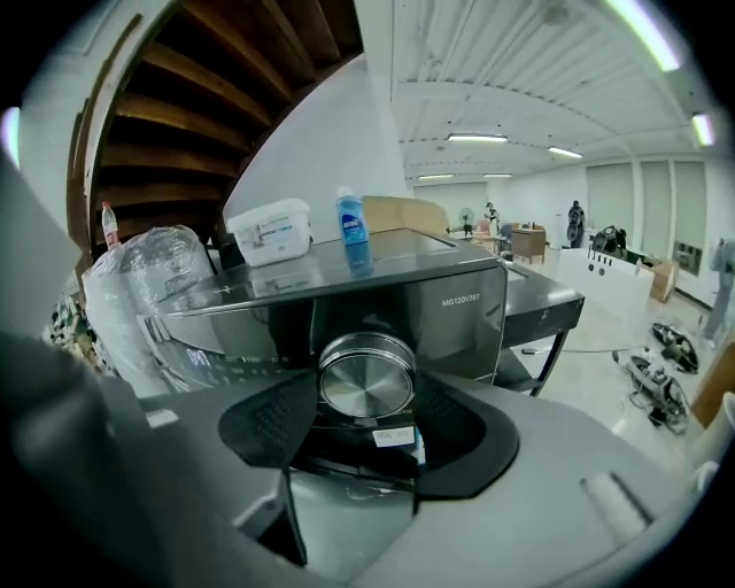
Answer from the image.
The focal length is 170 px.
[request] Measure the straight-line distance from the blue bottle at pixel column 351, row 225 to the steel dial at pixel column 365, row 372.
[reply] The Euclidean distance from the blue bottle at pixel column 351, row 225 to the steel dial at pixel column 365, row 372 measures 28.1 cm.
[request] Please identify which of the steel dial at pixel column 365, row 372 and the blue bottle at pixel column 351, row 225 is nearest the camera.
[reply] Checking the steel dial at pixel column 365, row 372 against the blue bottle at pixel column 351, row 225, the one with less depth is the steel dial.
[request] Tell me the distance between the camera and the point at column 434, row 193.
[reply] The distance between the lens and the point at column 434, row 193 is 468.2 cm.
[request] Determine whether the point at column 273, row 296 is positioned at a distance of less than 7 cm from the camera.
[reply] No
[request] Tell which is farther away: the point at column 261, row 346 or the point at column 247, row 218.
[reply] Comparing the point at column 261, row 346 with the point at column 247, row 218, the object at greater depth is the point at column 247, row 218.
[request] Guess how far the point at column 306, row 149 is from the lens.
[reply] The point at column 306, row 149 appears at a camera distance of 119.8 cm.
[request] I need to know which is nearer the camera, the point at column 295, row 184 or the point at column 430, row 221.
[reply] Between the point at column 295, row 184 and the point at column 430, row 221, the one that comes first in depth is the point at column 430, row 221.
